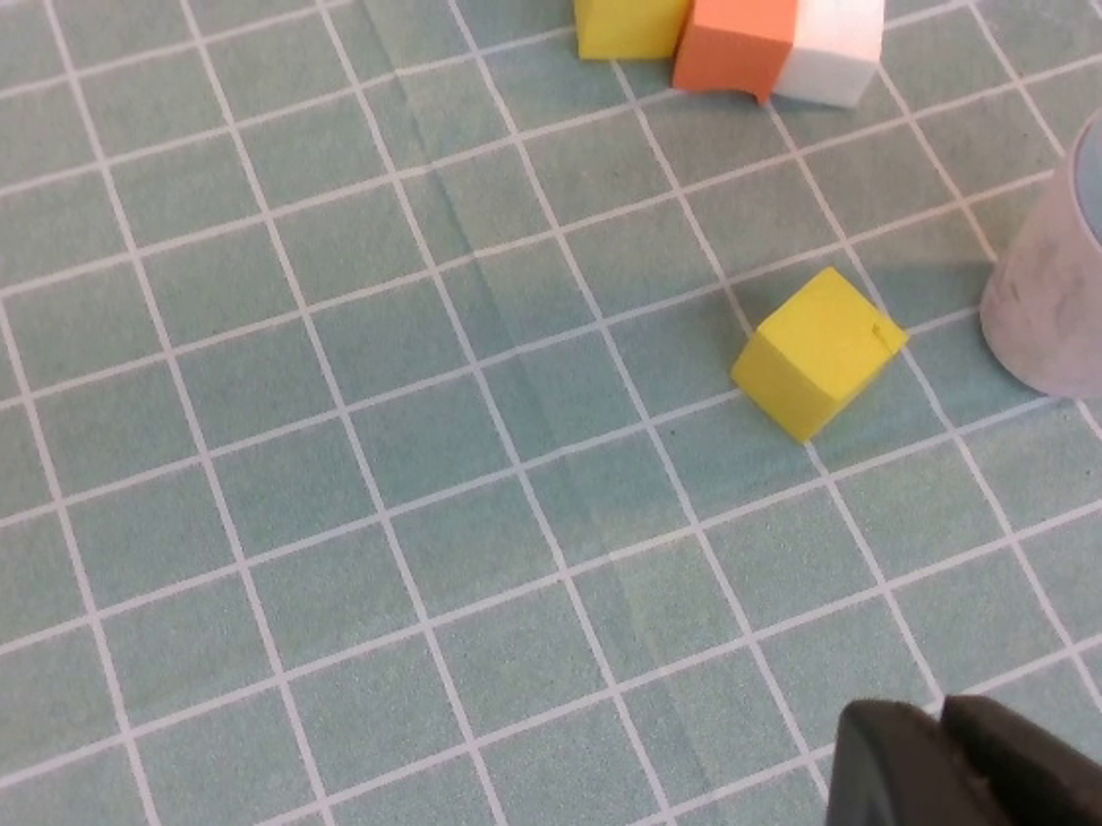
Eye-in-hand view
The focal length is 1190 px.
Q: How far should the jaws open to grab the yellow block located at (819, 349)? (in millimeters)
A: 48 mm
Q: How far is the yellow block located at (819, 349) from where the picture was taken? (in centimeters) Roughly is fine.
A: 38 cm
